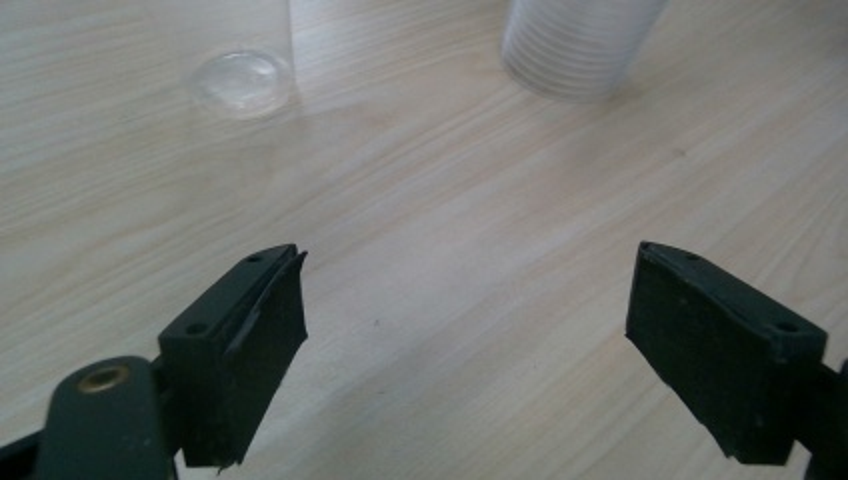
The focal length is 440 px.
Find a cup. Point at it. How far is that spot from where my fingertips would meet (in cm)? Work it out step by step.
Where the fingertips would meet: at (461, 269), depth ≈ 11.4 cm
Cup: at (573, 39), depth ≈ 19.9 cm
Forward = object depth − fingertip depth = 19.9 − 11.4 = 8.5 cm
Right of the fingertips ≈ 5.9 cm
Down from the fingertips ≈ -10.0 cm
Total distance = √(forward² + right² + down²) = √(8.5² + 5.9² + (-10.0)²) = 14.4 cm
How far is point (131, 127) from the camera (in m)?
0.189
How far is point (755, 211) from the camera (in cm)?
20.6
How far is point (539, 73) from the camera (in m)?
0.219
